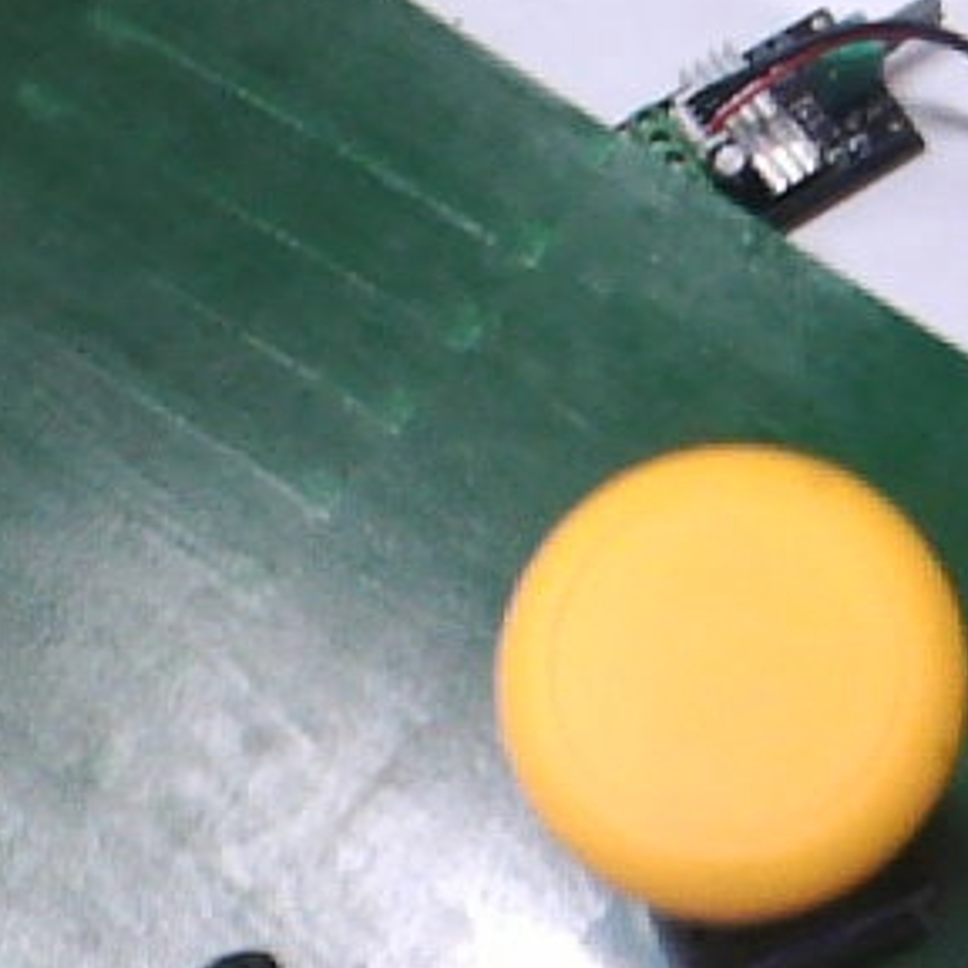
Prompt: Would you say the yellow button at column 737, row 663 is wider than 0.9 in?
Response: yes

